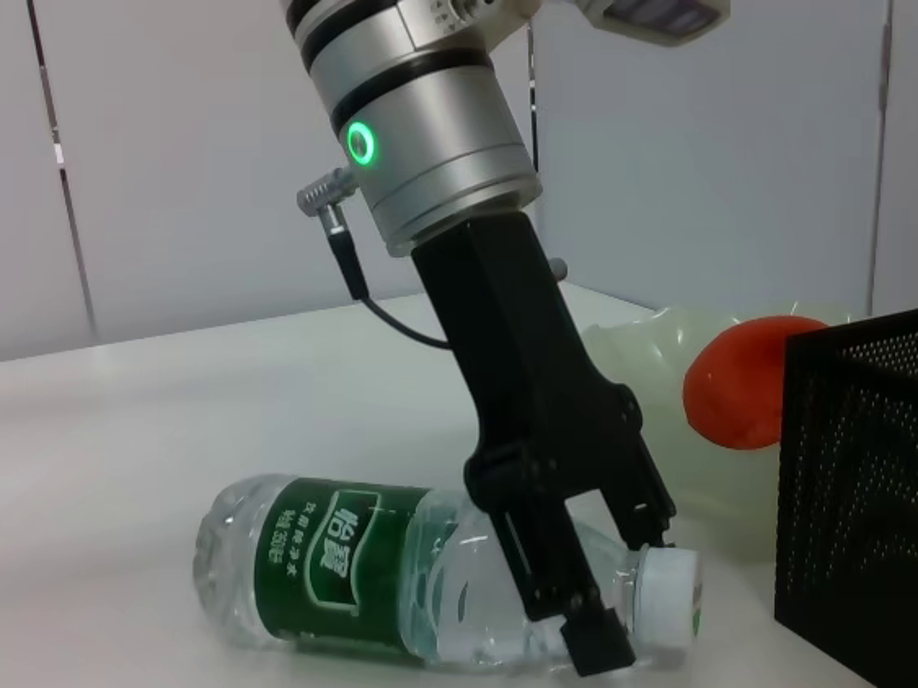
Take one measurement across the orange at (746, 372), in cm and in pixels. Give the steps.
True span ≈ 7.1 cm
Opposite edges: (717, 444), (769, 317)
Span in the image = √((769 - 717)² + (444 - 317)²) = 137 px
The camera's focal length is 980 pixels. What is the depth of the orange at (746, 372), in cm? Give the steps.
Depth = focal length × true span / span in the image = 980 × 7.1 / 137 = 50.8 cm
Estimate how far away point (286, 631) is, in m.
0.345
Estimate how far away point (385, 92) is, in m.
0.281
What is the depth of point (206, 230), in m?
0.834
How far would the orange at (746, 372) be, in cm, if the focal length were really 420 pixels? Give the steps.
Depth = focal length × true span / span in the image = 420 × 7.1 / 137 = 21.8 cm
